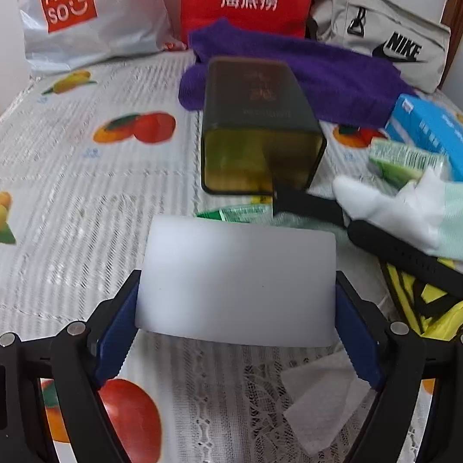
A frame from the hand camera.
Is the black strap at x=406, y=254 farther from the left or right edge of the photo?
Left.
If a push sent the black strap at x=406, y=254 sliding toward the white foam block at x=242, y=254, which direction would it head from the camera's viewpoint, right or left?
Left.
